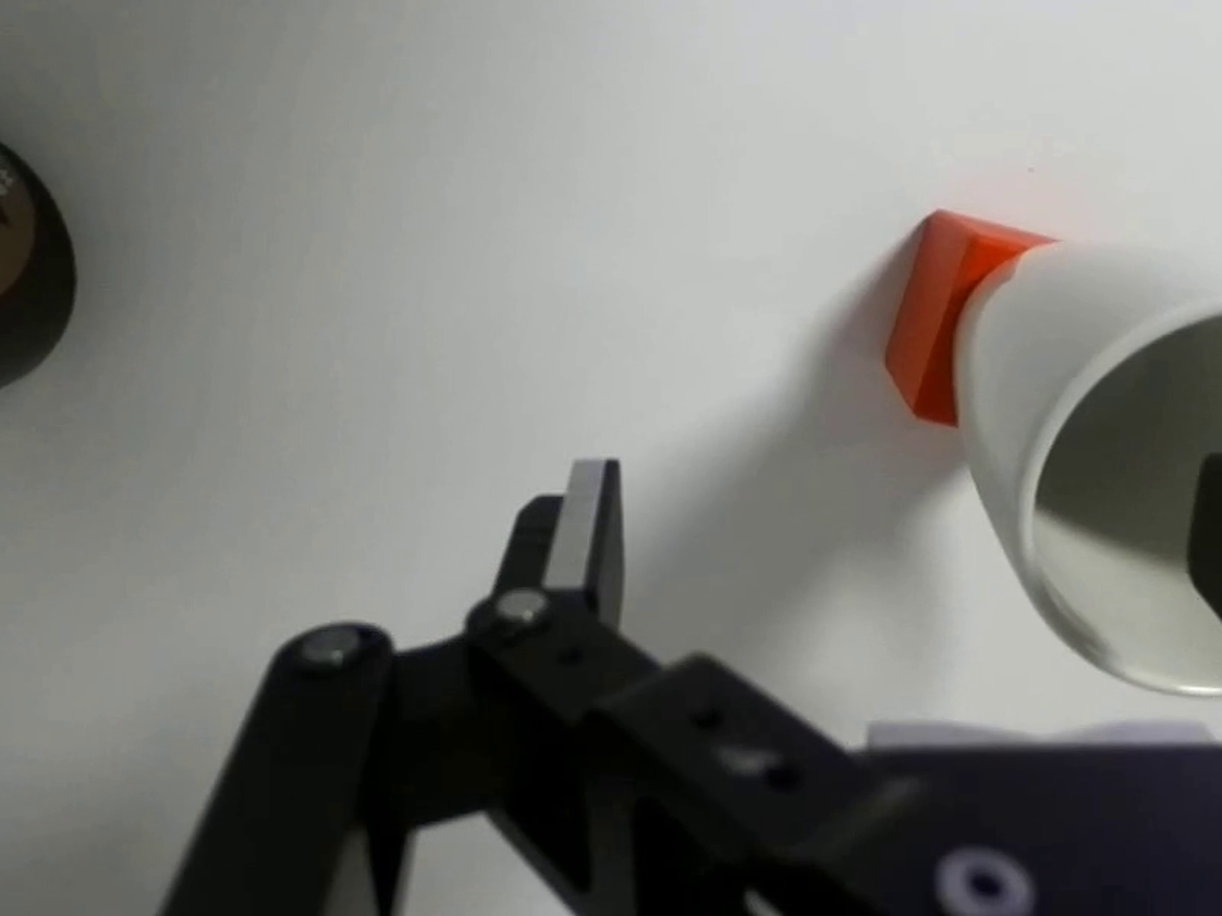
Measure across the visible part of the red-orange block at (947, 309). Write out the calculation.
True size ≈ 5.4 cm
Edge pixels: (901, 395), (993, 224)
Size in the image = √((993 - 901)² + (395 - 224)²) = 194 px
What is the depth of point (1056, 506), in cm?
23.4
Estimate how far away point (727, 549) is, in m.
0.34
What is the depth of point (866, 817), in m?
0.08
